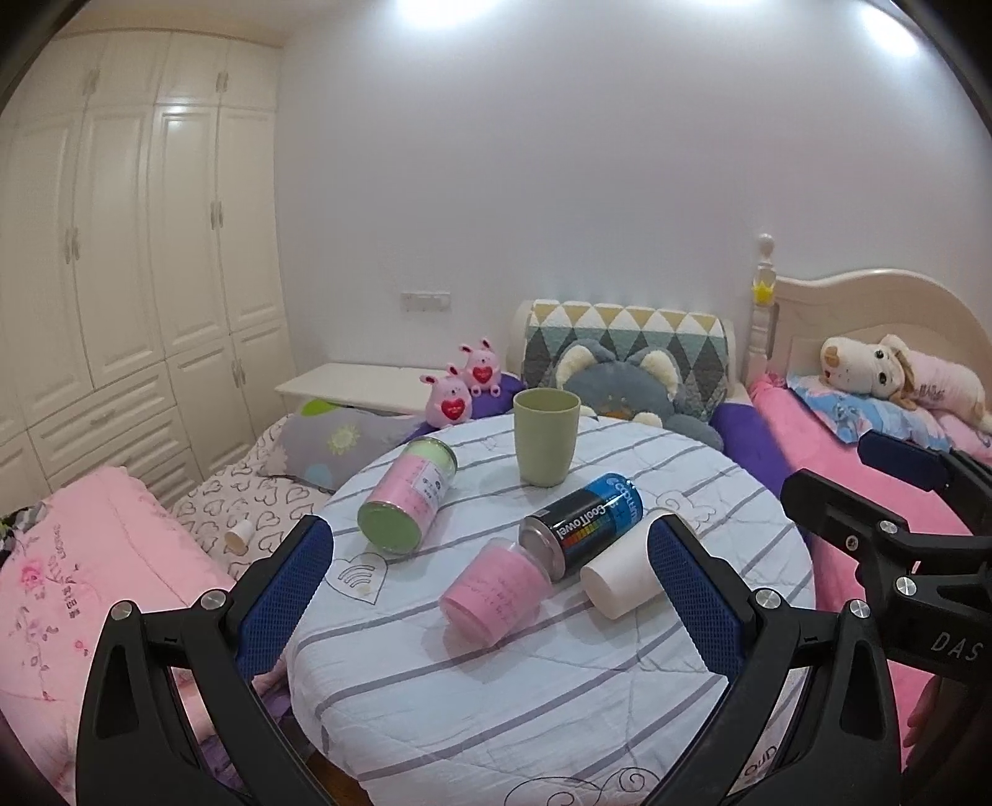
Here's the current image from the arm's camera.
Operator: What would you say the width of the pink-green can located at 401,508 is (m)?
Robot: 0.063 meters, roughly.
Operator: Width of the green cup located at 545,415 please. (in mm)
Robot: It measures about 72 millimeters.
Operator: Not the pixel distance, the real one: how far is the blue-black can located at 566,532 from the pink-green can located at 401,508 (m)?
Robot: Best guess: 0.147 meters.
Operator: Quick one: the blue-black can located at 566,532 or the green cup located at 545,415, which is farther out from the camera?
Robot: It's the green cup.
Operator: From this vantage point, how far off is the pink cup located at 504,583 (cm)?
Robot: Around 25.9 centimeters.
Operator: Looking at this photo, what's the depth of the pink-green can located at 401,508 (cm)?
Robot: Depth: 33.1 centimeters.
